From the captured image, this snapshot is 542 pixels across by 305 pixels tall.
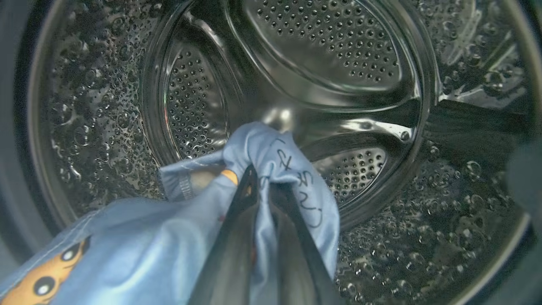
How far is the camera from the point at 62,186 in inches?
7.89

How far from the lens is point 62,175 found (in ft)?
0.672

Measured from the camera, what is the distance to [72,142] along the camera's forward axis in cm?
21.9

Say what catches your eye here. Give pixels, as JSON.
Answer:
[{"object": "drum", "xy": [305, 63]}]

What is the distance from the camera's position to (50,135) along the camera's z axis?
0.672 feet

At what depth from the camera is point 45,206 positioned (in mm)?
176

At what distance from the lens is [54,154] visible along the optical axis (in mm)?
204

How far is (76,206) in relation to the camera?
20.4 centimetres
